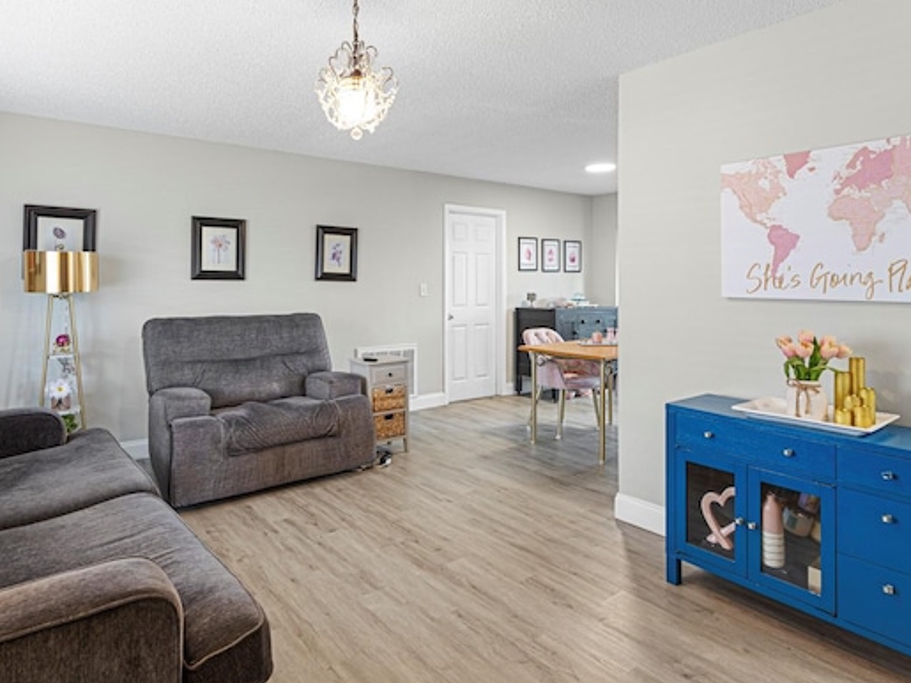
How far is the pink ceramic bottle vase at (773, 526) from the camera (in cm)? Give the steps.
Edges: (773, 492), (773, 569)
True size ≈ 28.7 cm
Apparent size = 569 - 492 = 77 px
Focal length ≈ 580 px
Depth = focal length · true size / apparent size = 580 · 28.7 / 77 = 216.2 cm
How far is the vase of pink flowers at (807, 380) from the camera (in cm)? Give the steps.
Edges: (813, 332), (813, 420)
True size ≈ 33.1 cm
Apparent size = 420 - 332 = 88 px
Depth = focal length · true size / apparent size = 580 · 33.1 / 88 = 218.2 cm
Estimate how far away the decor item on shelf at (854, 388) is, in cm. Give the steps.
Edges: (854, 355), (854, 427)
True size ≈ 25.6 cm
Apparent size = 427 - 355 = 72 px
Depth = focal length · true size / apparent size = 580 · 25.6 / 72 = 206.2 cm
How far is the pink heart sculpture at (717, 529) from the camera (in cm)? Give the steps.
Edges: (727, 487), (728, 551)
True size ≈ 25.9 cm
Apparent size = √((728 - 727)² + (551 - 487)²) = 64 px
Depth = focal length · true size / apparent size = 580 · 25.9 / 64 = 234.7 cm
